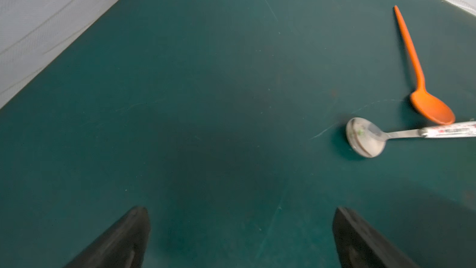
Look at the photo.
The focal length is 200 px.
<question>how much further forward from fingertips to the orange plastic spoon at (432, 108)
Answer in centimetres.</question>
<answer>13.1 cm.</answer>
<question>Which way should I jog the tool to line it up with the orange plastic spoon at (432, 108), left or right?</question>
<answer>Right.</answer>
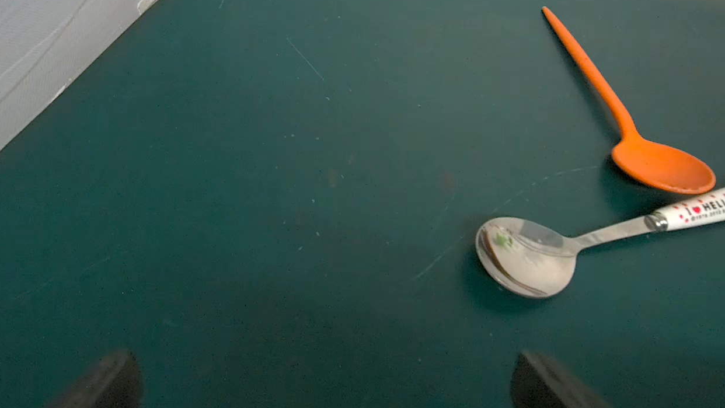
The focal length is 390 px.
<question>how much further forward from fingertips to the steel spoon at (529, 258)
Answer in centimetres.</question>
<answer>6.6 cm.</answer>
<question>Which way should I jog the tool to line it up with the orange plastic spoon at (654, 163), left or right?</question>
<answer>Right.</answer>
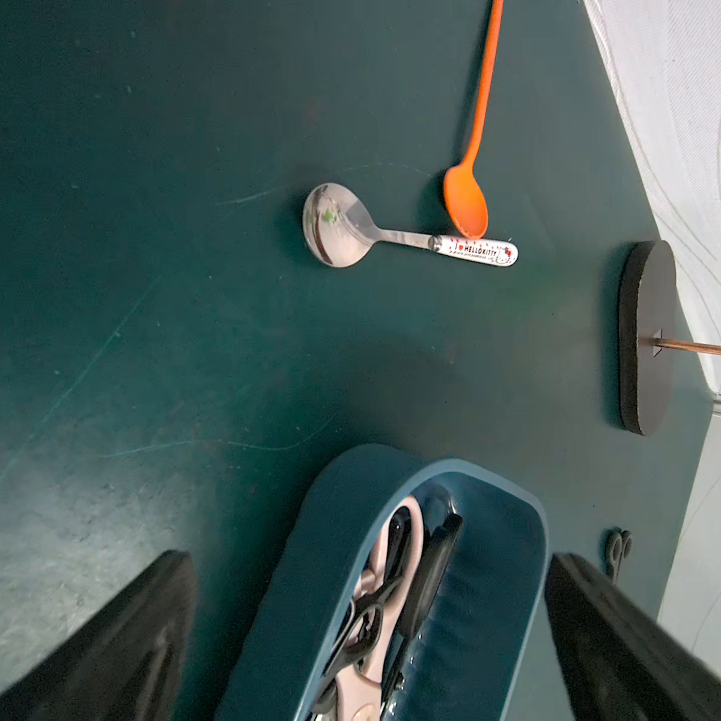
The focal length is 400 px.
<question>how much further forward from fingertips to the orange plastic spoon at (464, 196)
Answer in centimetres.</question>
<answer>20.0 cm.</answer>
<question>Which way should I jog the tool to line it up with the blue storage box at (468, 647), left or right?</question>
<answer>Right.</answer>
